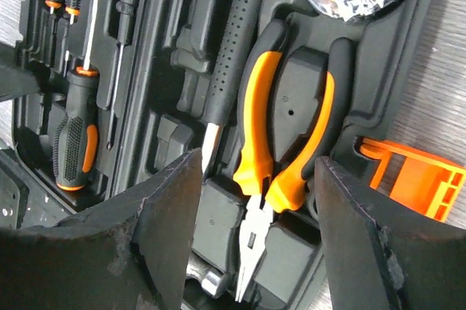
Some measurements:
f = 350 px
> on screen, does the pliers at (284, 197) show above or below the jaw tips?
The pliers at (284, 197) appears below the jaw tips in the shot.
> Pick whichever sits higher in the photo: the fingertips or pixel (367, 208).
The fingertips are higher in the photo.
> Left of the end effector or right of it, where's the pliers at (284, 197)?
I'm going with right.
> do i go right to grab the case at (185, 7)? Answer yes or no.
No
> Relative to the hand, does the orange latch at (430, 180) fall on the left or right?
Right, I think.
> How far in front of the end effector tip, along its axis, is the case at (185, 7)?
10.1 cm from the fingertips.
